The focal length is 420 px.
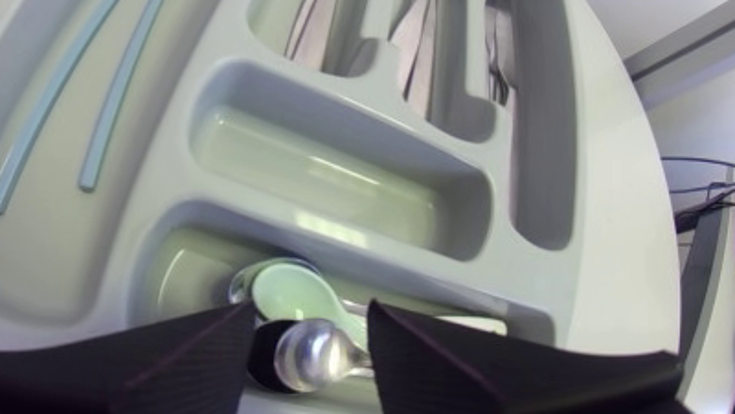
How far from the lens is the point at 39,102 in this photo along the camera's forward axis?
0.131m

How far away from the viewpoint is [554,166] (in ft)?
0.713

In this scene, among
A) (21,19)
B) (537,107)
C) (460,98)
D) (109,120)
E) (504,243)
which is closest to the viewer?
(21,19)

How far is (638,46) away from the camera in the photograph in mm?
626

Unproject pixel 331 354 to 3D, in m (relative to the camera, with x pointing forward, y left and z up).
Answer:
(0.151, 0.013, -0.055)

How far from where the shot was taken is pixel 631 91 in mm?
401

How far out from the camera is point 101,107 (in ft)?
0.479

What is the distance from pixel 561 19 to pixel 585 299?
19.4 cm

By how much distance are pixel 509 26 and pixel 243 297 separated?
0.856 feet

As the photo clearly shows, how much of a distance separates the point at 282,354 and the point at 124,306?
6.0 cm

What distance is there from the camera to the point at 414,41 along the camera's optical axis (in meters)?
0.231

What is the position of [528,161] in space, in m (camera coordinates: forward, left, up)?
(0.236, -0.096, 0.027)

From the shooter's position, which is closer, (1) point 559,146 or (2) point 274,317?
(2) point 274,317

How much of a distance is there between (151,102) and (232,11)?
5.5 centimetres

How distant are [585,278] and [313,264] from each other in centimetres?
21.2

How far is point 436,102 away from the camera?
0.745ft

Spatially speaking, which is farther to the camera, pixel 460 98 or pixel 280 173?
pixel 460 98

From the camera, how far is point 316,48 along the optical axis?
20.0 centimetres

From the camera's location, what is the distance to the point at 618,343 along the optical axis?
0.914ft

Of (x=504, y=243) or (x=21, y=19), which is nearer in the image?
(x=21, y=19)

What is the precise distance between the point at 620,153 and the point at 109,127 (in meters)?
0.396

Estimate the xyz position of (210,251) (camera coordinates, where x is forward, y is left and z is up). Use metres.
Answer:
(0.150, 0.059, -0.017)

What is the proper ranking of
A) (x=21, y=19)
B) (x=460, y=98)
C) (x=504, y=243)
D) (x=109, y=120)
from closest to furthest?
(x=21, y=19), (x=109, y=120), (x=504, y=243), (x=460, y=98)
